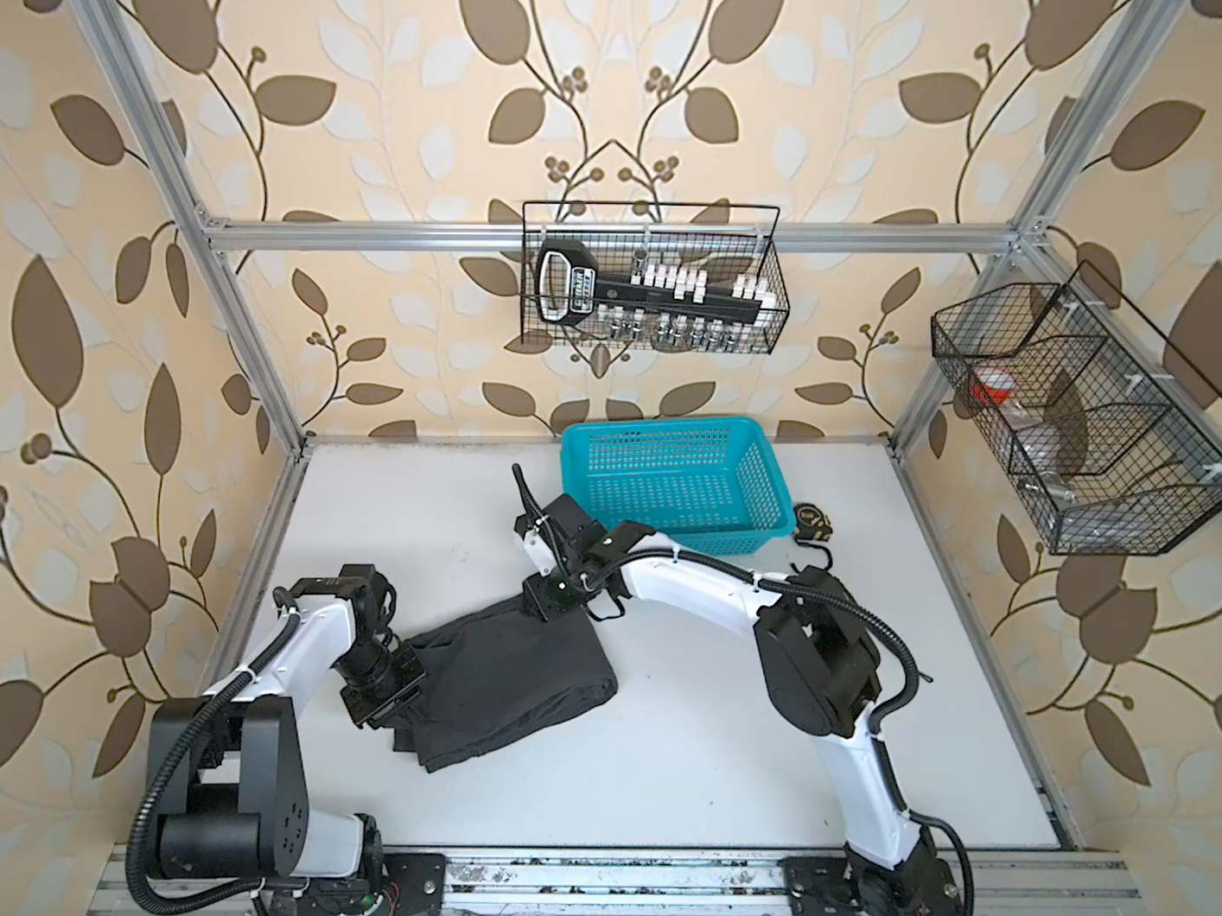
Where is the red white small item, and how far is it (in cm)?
(989, 379), 89.2 cm
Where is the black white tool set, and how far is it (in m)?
(569, 289), 0.866 m
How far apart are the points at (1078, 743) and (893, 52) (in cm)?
91.0
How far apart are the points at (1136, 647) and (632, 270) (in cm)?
77.2
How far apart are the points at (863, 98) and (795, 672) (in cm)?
73.7
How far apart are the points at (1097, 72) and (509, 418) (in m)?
0.948
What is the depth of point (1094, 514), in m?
0.645
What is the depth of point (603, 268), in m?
0.861
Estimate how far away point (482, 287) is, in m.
1.017
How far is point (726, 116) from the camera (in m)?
0.824
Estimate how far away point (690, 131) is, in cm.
84.2
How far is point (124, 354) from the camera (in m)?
0.806
